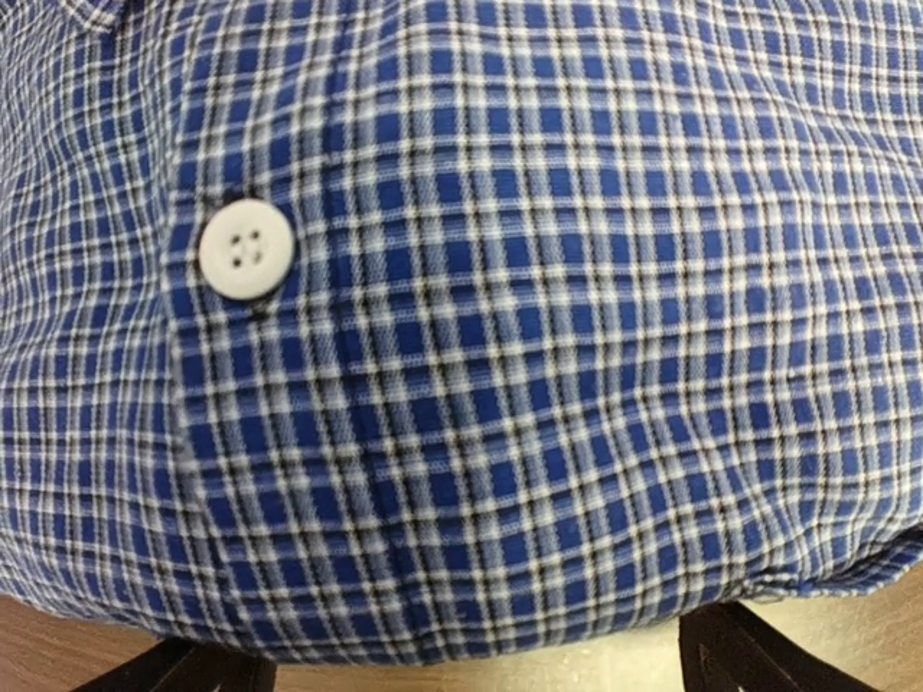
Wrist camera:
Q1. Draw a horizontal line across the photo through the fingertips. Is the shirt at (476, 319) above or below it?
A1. above

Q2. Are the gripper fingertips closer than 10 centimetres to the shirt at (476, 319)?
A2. yes

